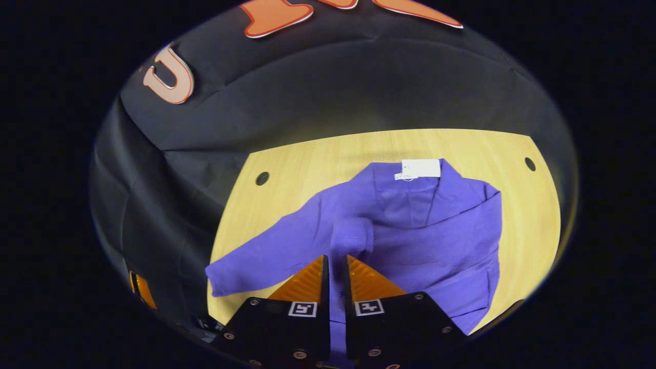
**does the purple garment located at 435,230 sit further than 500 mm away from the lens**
No.

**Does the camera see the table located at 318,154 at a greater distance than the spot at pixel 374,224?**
Yes.

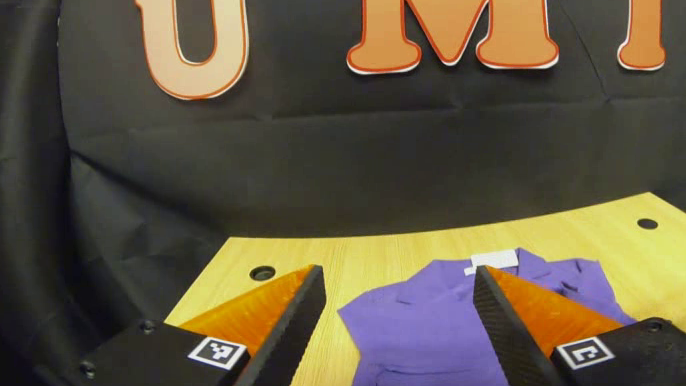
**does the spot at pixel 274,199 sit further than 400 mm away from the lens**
Yes.

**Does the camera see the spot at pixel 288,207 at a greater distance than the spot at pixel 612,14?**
Yes.

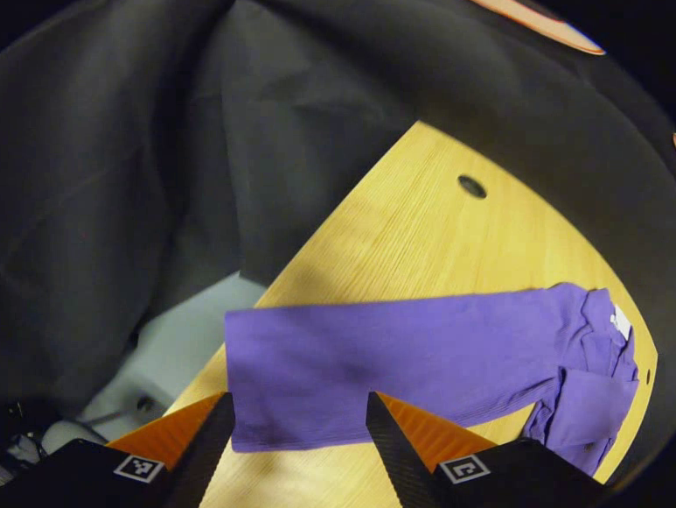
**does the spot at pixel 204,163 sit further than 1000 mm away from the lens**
No.

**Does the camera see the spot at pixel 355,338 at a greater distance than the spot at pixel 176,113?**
No.

